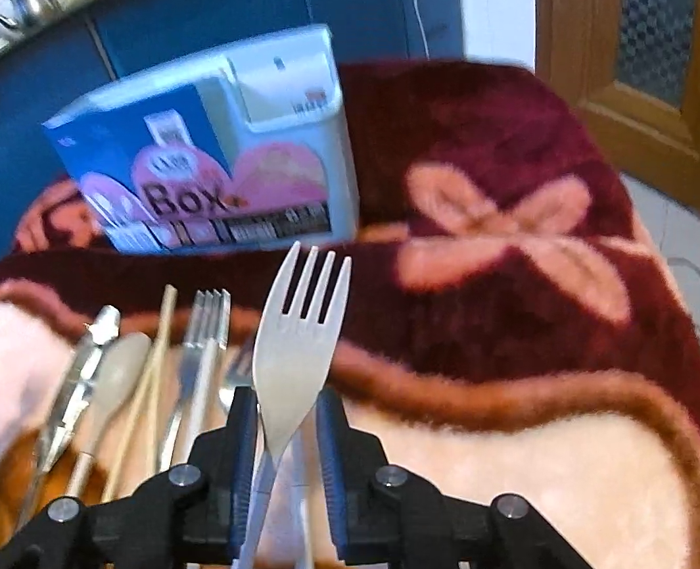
depth excess of the spot at (117, 424) over the white plastic fork located at (300, 340) - 0.041m
more distant: the box located at (217, 150) or the spot at (347, 72) - the spot at (347, 72)
camera depth of the spot at (261, 153) - 0.201m
the spot at (423, 421) depth value - 0.164m
front-most of the spot at (273, 268), the spot at (248, 153) - the spot at (248, 153)
range to the spot at (326, 431) - 0.098m
line length the spot at (261, 153) to the white plastic fork located at (300, 340) - 0.115m
